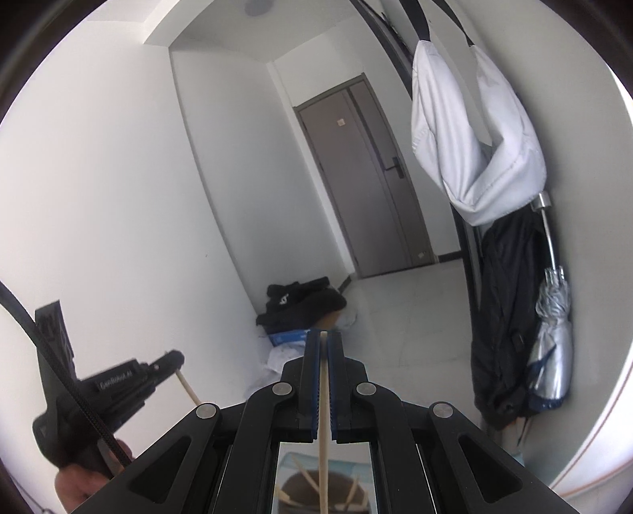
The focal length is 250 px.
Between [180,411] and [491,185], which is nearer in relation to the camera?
[491,185]

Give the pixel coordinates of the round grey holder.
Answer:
(318,491)

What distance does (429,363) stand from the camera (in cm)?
102.8

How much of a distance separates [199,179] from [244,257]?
54.8 centimetres

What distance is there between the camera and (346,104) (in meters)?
2.102

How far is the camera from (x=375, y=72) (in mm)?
1846

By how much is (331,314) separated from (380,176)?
1.453 meters

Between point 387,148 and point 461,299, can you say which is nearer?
point 461,299

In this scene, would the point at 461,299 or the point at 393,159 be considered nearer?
the point at 461,299

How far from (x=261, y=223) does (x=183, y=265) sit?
0.701 m

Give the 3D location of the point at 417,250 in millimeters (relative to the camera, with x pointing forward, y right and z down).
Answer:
(2308, 997, -74)

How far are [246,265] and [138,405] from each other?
130.1 centimetres

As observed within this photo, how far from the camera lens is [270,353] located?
1.380 metres

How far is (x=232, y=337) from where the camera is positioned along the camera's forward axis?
120.0 cm

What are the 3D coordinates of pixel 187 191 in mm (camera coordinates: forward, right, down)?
(1171, -693, -363)

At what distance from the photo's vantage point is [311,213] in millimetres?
2272

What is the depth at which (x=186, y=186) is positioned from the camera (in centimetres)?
116.7

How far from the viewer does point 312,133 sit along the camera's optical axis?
236.4 cm
